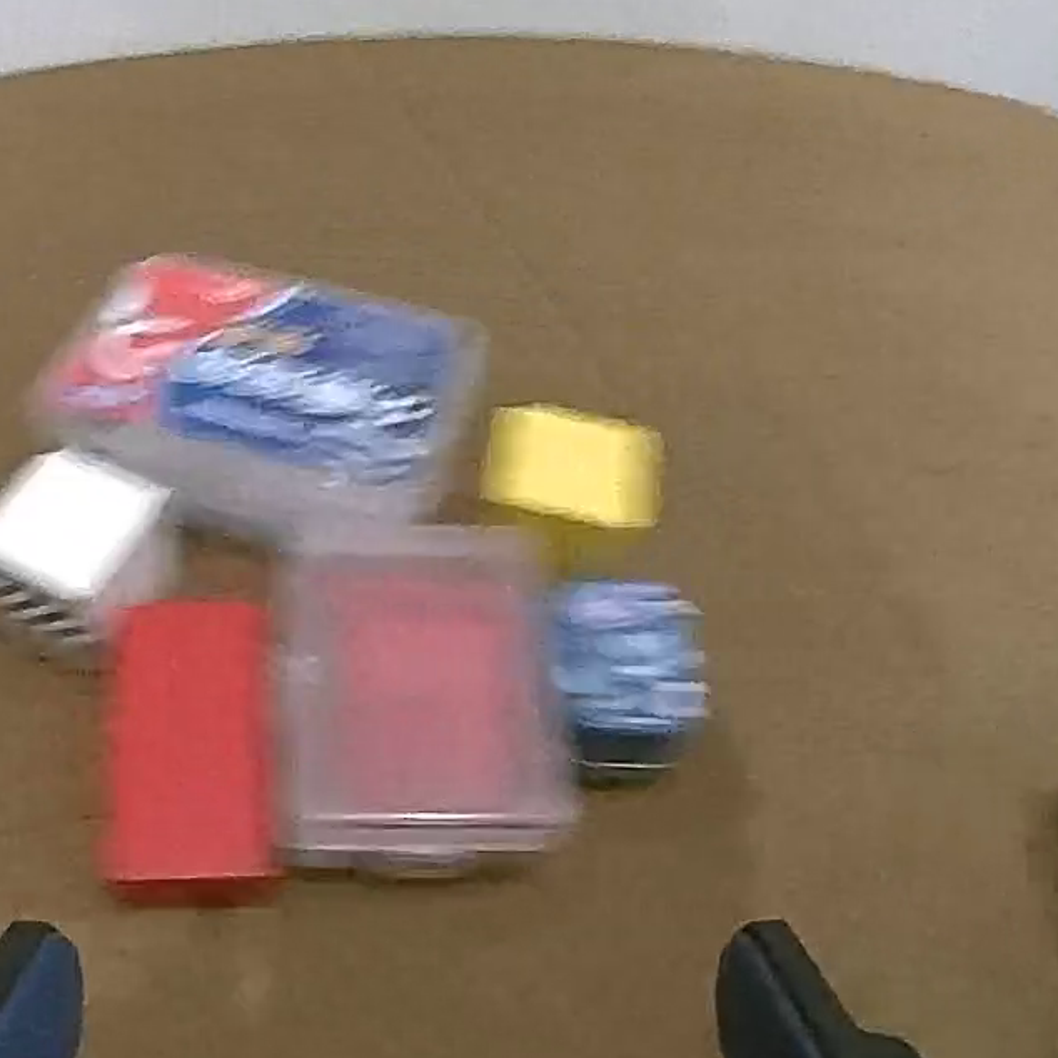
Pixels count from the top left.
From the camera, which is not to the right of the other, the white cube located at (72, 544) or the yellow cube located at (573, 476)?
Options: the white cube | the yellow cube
the white cube

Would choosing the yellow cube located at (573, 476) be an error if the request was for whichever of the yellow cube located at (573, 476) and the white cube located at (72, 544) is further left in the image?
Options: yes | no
yes

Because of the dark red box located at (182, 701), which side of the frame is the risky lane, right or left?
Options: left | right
left

